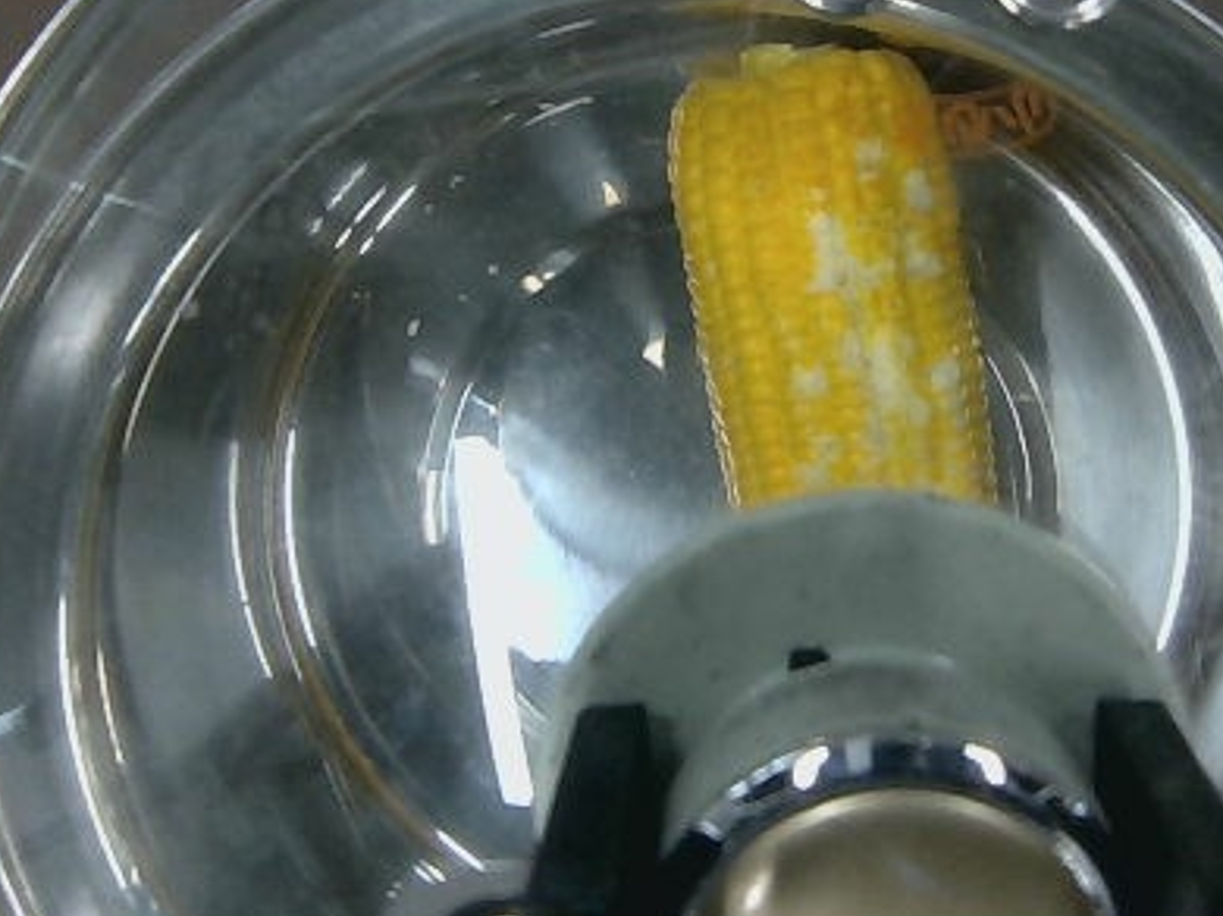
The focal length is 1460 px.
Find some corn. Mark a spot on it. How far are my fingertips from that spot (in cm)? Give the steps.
Where the fingertips would meet: at (869, 782), depth ≈ 16.0 cm
Corn: at (813, 202), depth ≈ 25.1 cm
Ahead = object depth - fingertip depth = 25.1 - 16.0 = 9.1 cm
Right of the fingertips ≈ -0.3 cm
Down from the fingertips ≈ -6.7 cm
Distance = sqrt(ahead^2 + right^2 + down^2) = sqrt(9.1^2 + (-0.3)^2 + (-6.7)^2) = 11.3 cm
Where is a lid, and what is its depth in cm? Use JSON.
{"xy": [293, 399], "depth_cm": 27.6}
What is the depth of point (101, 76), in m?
0.199
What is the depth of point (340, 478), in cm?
28.8
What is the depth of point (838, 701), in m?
0.137
